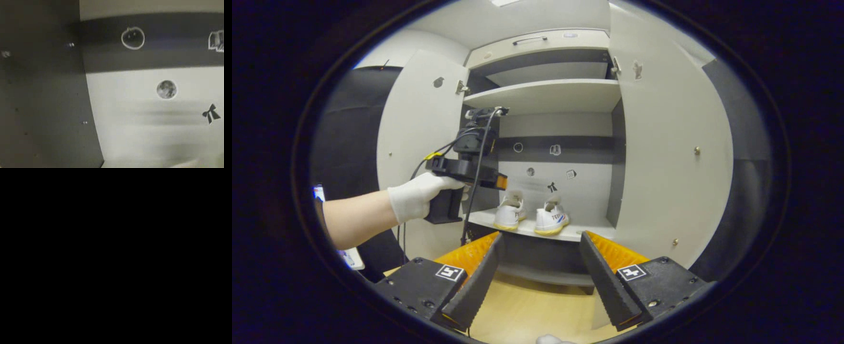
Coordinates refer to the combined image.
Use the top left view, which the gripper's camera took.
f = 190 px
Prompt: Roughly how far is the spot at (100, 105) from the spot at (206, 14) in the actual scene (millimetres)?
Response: 292 millimeters

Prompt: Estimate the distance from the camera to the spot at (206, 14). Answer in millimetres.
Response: 286 millimeters

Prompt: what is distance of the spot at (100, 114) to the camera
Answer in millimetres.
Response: 388 millimeters

